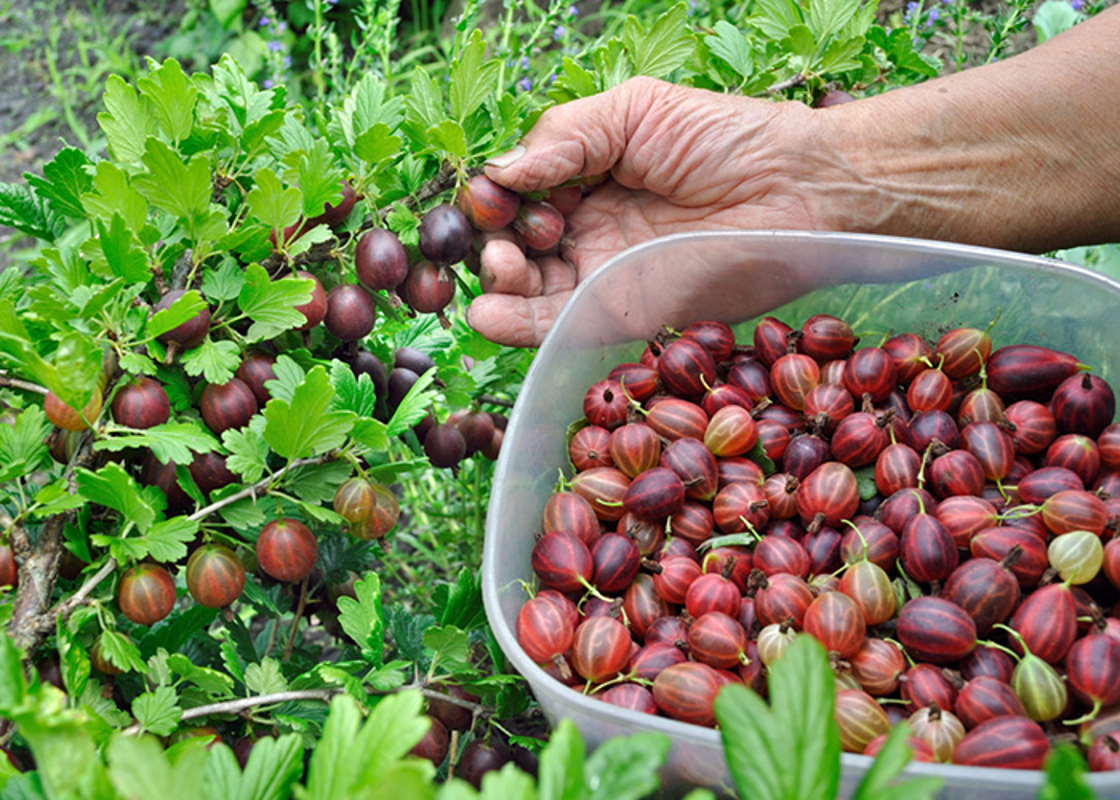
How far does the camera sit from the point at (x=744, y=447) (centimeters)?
roughly 40.0 cm
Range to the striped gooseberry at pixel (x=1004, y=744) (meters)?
roughly 0.294 m
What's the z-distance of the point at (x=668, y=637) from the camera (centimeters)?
roughly 35.3 cm
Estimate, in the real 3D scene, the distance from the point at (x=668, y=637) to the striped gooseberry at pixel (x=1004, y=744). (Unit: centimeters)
roughly 9.7 cm
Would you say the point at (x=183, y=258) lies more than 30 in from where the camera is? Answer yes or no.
no
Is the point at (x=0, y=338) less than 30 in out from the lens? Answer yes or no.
yes
